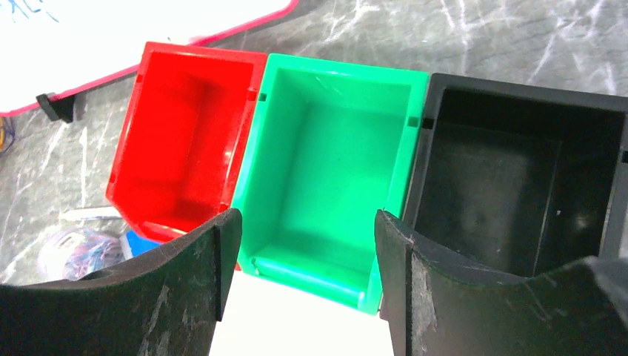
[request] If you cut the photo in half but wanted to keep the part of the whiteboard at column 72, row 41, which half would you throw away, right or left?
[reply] right
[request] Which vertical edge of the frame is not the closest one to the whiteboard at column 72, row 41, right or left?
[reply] right
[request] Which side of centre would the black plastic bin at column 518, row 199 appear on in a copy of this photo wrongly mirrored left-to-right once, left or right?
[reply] left
